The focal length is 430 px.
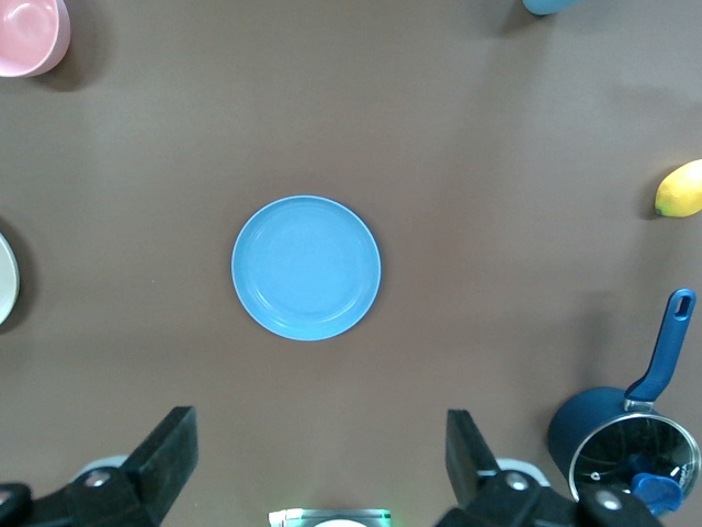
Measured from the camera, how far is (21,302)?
1.998ft

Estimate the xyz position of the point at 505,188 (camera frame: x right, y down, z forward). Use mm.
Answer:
(201, -102, 564)

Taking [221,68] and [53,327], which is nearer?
[221,68]

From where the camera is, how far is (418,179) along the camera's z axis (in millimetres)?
563

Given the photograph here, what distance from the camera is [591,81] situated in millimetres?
533

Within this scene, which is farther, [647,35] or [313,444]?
[313,444]

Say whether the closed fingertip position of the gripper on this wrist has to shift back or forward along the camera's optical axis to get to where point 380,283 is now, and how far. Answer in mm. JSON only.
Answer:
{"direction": "forward", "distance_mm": 431}

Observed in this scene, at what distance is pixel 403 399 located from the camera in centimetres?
63.2

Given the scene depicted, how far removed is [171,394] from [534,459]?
565 millimetres

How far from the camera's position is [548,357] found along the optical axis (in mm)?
615

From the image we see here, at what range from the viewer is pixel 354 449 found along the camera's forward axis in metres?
0.652

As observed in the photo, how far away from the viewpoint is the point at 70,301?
607mm

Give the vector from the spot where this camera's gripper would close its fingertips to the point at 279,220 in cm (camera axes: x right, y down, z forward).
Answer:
(-8.9, -12.0, 40.5)

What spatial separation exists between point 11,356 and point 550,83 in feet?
2.785

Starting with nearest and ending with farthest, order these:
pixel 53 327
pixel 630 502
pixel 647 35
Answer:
1. pixel 630 502
2. pixel 647 35
3. pixel 53 327

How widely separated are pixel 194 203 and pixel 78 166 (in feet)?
0.535

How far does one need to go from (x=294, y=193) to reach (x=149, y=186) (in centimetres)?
19.7

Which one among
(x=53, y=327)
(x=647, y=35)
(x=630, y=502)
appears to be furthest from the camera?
(x=53, y=327)

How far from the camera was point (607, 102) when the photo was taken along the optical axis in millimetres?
538

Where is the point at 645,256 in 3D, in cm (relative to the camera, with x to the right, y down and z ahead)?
(40.3, -1.2, 58.1)

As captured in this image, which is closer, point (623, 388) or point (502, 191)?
point (502, 191)

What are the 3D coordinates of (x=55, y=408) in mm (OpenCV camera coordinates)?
(-458, 221, 645)

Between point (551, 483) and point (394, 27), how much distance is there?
27.66 inches

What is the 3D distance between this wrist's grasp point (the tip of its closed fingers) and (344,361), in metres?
0.464

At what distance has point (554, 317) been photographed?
602mm

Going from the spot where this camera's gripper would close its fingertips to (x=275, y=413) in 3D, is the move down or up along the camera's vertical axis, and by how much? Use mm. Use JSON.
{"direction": "down", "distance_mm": 164}

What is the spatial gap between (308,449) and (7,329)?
1.578 ft
